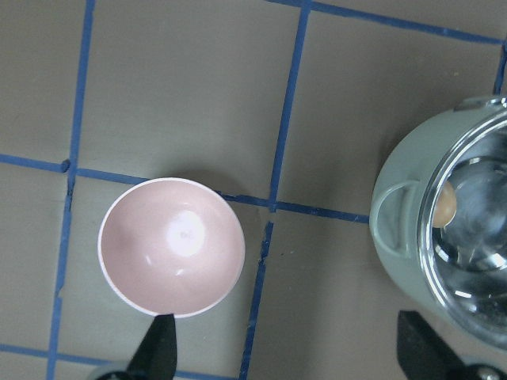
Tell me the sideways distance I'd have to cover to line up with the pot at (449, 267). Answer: Right: 7.9 in
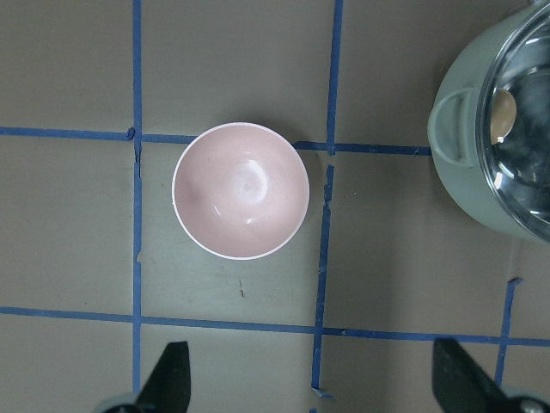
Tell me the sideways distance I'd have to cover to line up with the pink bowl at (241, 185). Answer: Left: 2.3 in
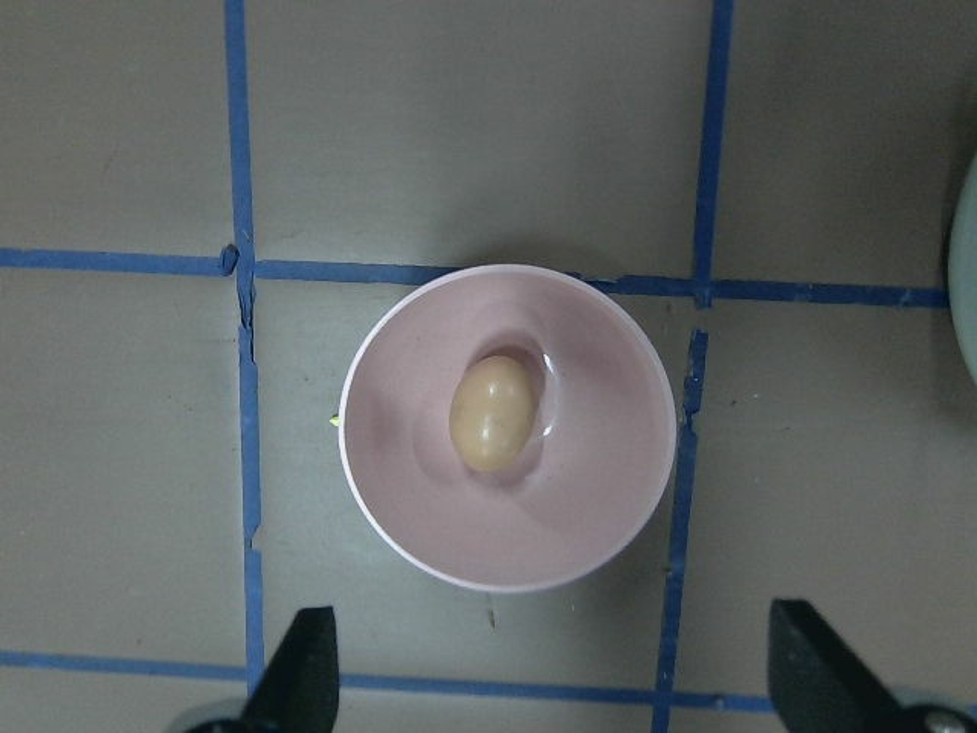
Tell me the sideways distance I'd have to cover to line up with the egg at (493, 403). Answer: Left: 0.5 in
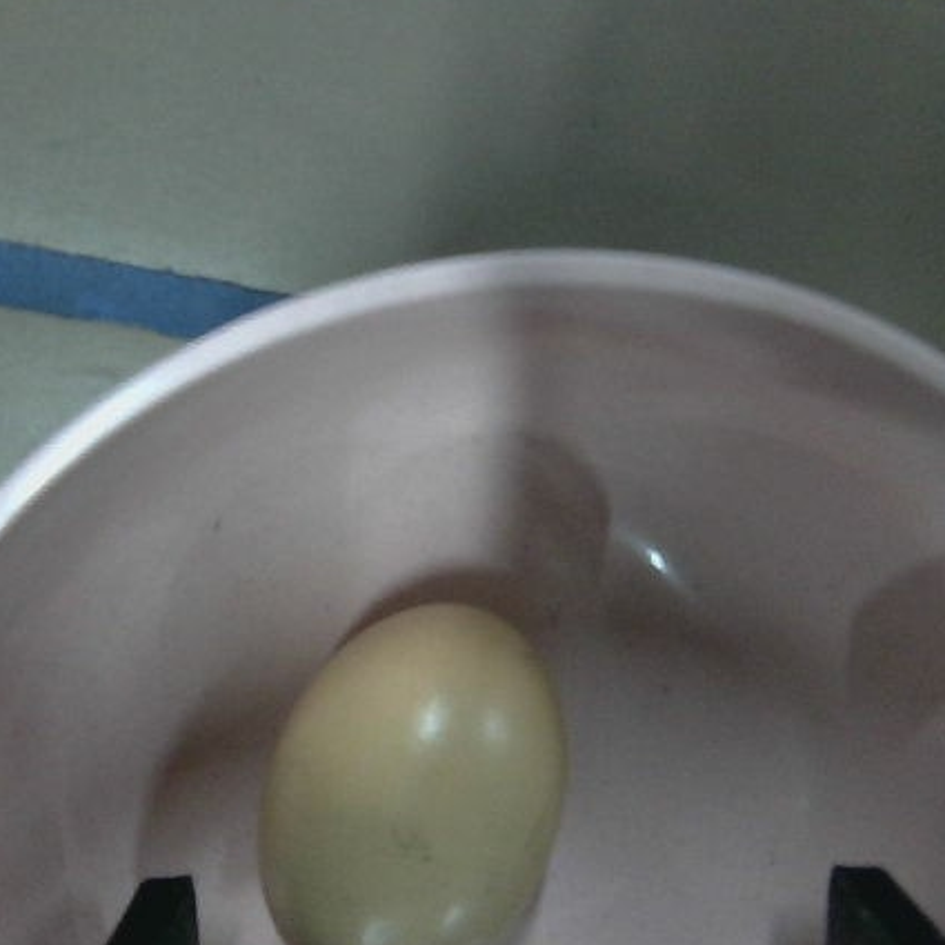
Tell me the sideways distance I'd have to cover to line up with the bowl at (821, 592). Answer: Right: 1.7 in
